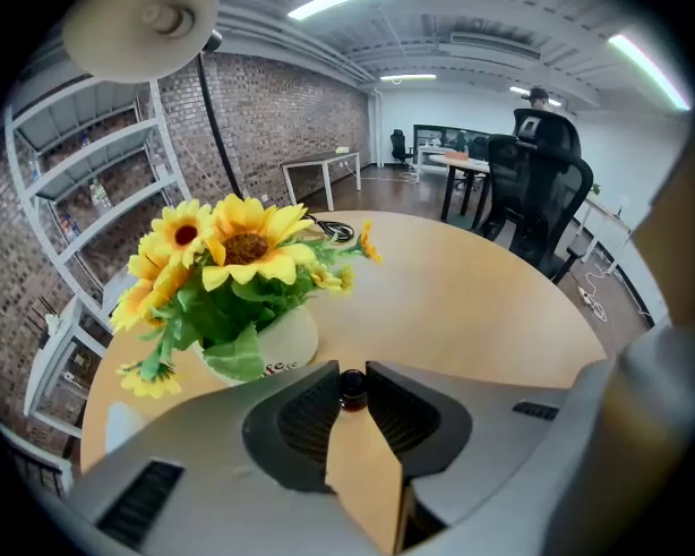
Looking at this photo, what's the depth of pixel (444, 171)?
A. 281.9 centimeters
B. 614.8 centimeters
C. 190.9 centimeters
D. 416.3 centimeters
D
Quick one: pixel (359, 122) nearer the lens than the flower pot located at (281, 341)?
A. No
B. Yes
A
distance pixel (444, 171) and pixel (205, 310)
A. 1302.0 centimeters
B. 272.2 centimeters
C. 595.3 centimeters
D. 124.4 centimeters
C
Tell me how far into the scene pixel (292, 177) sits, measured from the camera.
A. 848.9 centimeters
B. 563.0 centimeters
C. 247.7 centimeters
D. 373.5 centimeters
C
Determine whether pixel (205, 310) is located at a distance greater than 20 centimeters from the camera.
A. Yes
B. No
B
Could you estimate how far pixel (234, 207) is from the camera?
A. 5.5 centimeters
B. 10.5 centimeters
B
